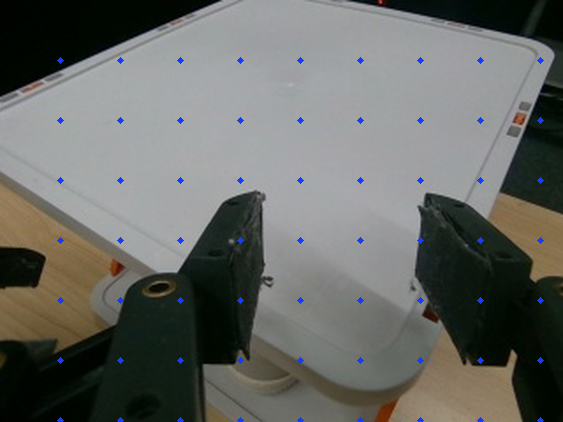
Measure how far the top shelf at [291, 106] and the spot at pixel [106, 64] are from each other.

Approx. 5.1 in

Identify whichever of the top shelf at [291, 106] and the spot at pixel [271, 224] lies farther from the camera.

The top shelf at [291, 106]

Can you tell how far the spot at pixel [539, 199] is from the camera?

Approx. 47.4 in

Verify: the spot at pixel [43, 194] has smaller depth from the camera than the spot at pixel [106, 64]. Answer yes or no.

Yes

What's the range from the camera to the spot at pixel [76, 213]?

Approx. 5.9 in

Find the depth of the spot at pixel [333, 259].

Approx. 5.2 in

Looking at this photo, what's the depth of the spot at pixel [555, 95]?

Approx. 60.1 in

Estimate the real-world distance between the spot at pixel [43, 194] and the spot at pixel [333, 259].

Approx. 4.7 in

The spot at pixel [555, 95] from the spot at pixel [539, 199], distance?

Approx. 24.9 in

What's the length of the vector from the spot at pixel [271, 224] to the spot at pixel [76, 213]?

Approx. 2.9 in

